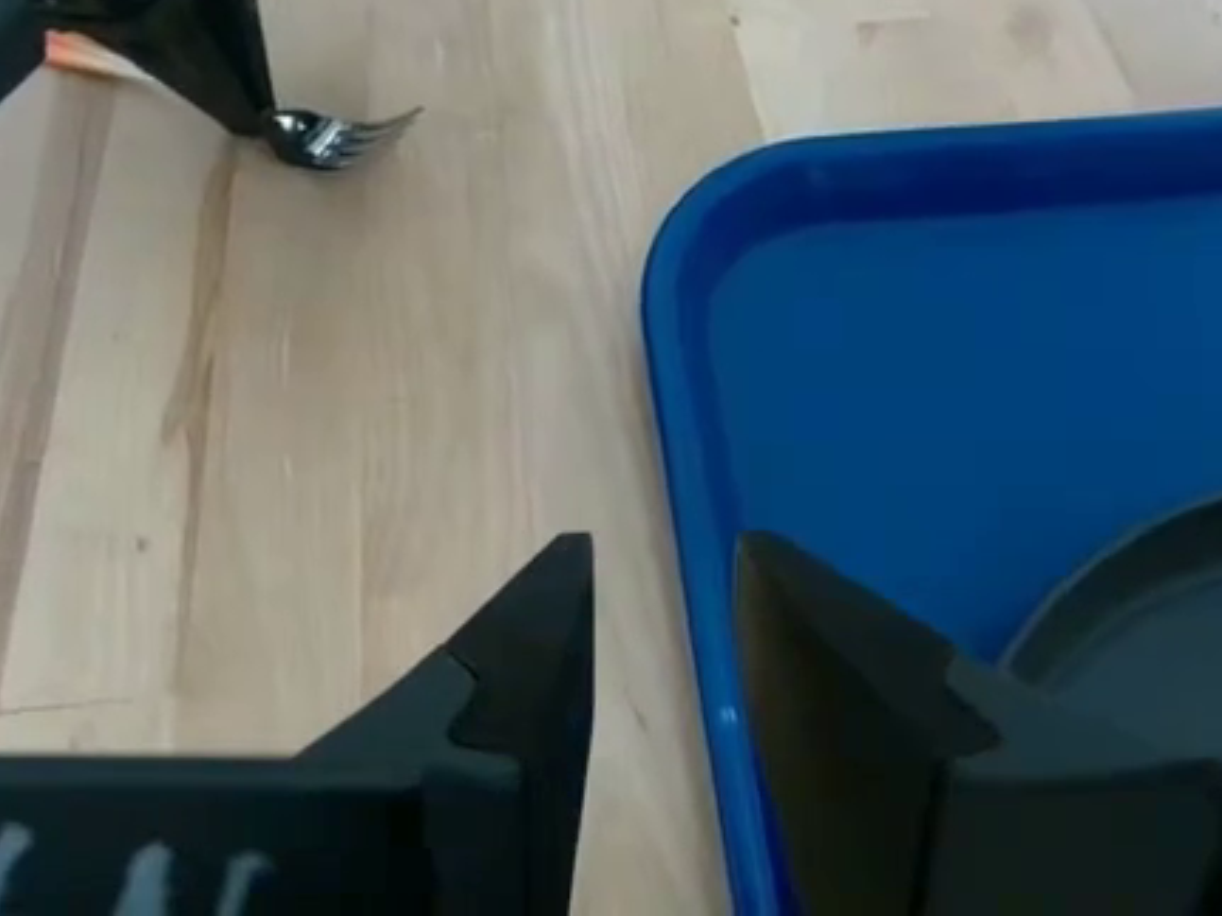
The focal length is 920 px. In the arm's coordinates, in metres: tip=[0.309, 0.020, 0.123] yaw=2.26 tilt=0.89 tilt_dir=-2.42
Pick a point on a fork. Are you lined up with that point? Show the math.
Fork: pixel (318, 140)
Going straight down, the gripper lands at: (632, 759)
Error right in the image ≈ -0.104 m
Error up in the image ≈ 0.204 m
Image right, in the arm's axes = (cos(yaw), sin(yaw)) = (cos(2.26), sin(2.26)) = (-0.636, 0.772)
Image up, in the arm's axes = (-sin(yaw), cos(yaw)) = (-0.772, -0.636)
Move = error right × image right + error up × image up = -0.104 × (-0.636, 0.772) + 0.204 × (-0.772, -0.636) = (-0.091, -0.210) m
New position = tip + move = (0.309, 0.020) + (-0.091, -0.210) = (0.218, -0.190) m
Distance to move = √((-0.091)² + (-0.210)²) = 0.229 m
Lined up (within 0.02 m)? 0.229 ≥ 0.02, so no
